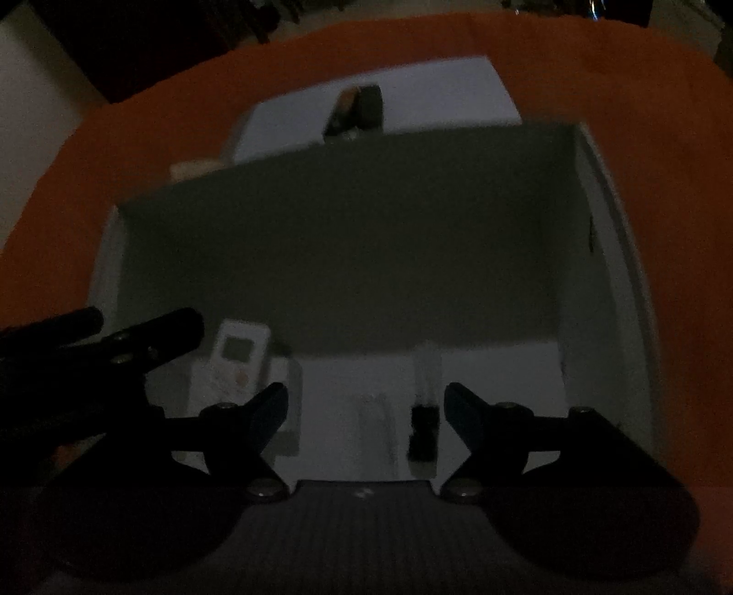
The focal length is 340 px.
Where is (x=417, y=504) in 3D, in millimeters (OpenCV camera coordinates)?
(8, 32, 52)

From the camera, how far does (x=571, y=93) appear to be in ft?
1.084

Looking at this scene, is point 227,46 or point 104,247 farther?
point 227,46

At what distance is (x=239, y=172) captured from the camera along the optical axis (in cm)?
21.8

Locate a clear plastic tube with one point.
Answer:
[376,420]

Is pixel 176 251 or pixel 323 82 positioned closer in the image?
pixel 176 251

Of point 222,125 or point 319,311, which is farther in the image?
point 222,125

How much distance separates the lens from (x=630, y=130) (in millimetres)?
291

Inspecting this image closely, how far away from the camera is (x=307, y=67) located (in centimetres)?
46.6

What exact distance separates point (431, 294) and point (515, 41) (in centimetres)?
49.2

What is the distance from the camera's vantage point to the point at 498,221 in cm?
27.4

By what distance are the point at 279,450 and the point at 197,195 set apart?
21.8cm

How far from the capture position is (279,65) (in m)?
0.493

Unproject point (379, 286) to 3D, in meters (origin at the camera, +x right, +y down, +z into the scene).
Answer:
(0.009, -0.024, 0.293)

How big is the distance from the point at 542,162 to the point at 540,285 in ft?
0.341

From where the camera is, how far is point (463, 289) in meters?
0.276

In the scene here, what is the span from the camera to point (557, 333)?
0.247 metres

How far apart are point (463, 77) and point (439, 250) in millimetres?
261
